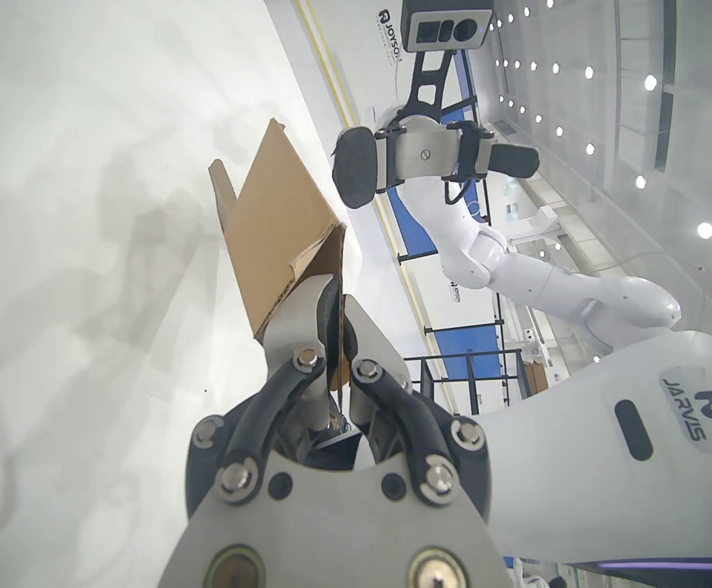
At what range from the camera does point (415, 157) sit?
236mm

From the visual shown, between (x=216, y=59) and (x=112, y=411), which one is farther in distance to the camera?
(x=216, y=59)

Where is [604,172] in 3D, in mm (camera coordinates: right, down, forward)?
(4197, -1998, 3910)

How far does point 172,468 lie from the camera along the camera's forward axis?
0.216 m

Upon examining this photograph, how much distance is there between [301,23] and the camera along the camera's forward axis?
7.044 ft

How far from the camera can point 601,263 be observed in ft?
13.478

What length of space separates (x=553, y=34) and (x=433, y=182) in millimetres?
6303

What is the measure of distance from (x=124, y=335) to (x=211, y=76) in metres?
0.329

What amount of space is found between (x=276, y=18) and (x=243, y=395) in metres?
2.597

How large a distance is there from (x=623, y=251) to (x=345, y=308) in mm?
5860

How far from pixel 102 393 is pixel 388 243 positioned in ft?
11.041

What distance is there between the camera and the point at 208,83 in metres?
0.314

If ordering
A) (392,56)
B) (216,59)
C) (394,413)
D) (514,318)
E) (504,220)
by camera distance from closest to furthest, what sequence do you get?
(394,413) → (216,59) → (392,56) → (514,318) → (504,220)

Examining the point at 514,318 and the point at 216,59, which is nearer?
the point at 216,59

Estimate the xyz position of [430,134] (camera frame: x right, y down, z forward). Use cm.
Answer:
(7.7, -14.1, 22.4)

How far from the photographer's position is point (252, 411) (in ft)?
0.236

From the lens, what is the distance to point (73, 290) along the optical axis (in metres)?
0.175

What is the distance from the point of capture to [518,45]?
14.835 ft

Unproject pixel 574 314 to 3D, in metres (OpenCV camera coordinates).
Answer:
(0.433, 0.030, 0.472)

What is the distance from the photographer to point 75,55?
0.183 m

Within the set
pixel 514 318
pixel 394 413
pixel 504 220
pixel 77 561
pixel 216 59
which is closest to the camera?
pixel 394 413

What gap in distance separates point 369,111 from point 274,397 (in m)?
3.115

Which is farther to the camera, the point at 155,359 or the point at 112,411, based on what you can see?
the point at 155,359
